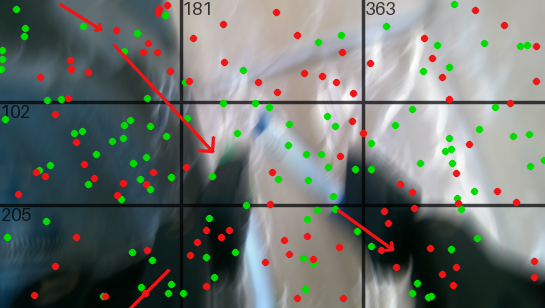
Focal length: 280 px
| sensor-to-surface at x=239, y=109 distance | 9.4 in. |
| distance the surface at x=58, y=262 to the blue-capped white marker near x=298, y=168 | 6.9 in. |
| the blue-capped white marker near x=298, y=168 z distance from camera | 8.5 in. |
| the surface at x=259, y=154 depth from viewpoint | 9.2 in. |
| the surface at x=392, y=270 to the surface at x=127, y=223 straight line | 9.8 in. |
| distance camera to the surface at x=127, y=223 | 10.1 in. |
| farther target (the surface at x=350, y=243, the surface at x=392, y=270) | The surface at x=350, y=243. |
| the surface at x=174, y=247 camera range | 2.4 in. |
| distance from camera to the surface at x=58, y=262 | 7.2 in. |
